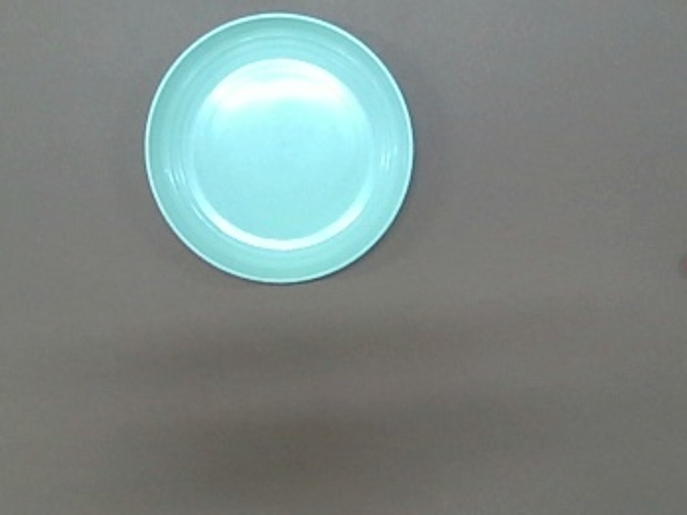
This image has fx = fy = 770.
For this image, is the surface at [664, 253] less than 0.5 m away from the camera?
A: No B: Yes
=> A
how far between the surface at [664, 253] and the surface at [630, 389]
A: 0.07 m B: 0.11 m
=> B
What's the as-the-crow-flies distance from the surface at [32, 277] to the surface at [530, 504]?
A: 0.44 m B: 0.89 m C: 0.22 m
=> A
What's the z-distance of the surface at [32, 277] from the camera?
A: 0.60 m B: 1.19 m
=> A
Judging from the image, how far is the surface at [620, 283] from the surface at [650, 462]?
A: 0.10 m B: 0.15 m
=> B
What's the distance from my viewpoint to the surface at [105, 340]?
A: 1.11 m B: 0.33 m C: 0.18 m D: 0.61 m
=> D
